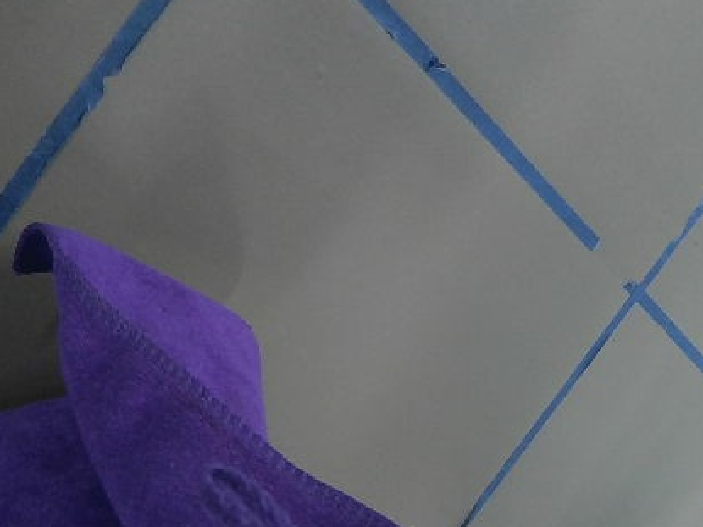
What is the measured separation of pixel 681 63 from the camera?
52.5cm

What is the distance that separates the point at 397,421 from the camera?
50.4cm

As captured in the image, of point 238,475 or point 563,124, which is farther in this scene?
point 563,124

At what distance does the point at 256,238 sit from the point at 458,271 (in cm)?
14.2

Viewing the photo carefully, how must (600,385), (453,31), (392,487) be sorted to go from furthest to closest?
(600,385)
(392,487)
(453,31)

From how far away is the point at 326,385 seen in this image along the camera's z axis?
46.3cm

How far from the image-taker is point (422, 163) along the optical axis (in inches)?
17.42

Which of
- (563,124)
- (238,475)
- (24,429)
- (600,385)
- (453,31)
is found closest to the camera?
(238,475)

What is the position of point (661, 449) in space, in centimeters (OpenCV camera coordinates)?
(27.4, 16.5, 68.6)

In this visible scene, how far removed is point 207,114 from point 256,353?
0.11 metres

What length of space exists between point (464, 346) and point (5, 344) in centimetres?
27.9

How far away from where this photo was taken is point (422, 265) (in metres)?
0.47

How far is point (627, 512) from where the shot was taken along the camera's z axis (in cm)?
69.0

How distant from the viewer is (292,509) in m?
0.20

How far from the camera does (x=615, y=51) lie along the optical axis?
491 mm

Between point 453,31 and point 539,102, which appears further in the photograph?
point 539,102

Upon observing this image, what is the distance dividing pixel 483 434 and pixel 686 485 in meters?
0.31

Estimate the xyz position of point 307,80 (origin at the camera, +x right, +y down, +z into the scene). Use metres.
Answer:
(-0.021, -0.089, 0.387)

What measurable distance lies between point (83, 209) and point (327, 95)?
13.0cm

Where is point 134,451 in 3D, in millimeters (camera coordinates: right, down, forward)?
(-60, 52, 216)

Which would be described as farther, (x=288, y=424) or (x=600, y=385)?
(x=600, y=385)

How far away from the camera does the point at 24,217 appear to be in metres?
0.34

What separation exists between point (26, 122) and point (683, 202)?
1.483 ft
